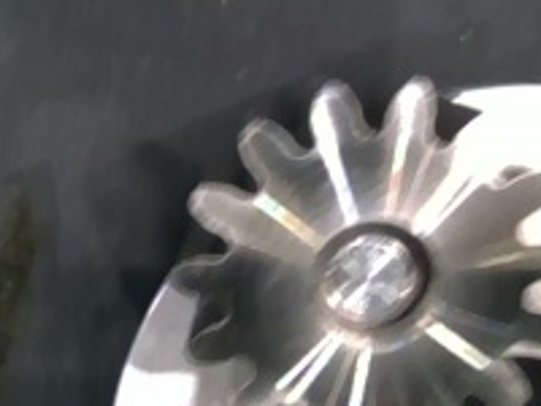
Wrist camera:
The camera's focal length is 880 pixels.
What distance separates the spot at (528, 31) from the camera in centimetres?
The spot at (528, 31) sits about 14.0 centimetres away.
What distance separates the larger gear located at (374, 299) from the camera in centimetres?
The larger gear located at (374, 299) sits about 11.6 centimetres away.
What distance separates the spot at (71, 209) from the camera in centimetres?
The spot at (71, 209) sits about 14.6 centimetres away.
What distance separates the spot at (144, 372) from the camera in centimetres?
The spot at (144, 372) sits about 14.4 centimetres away.
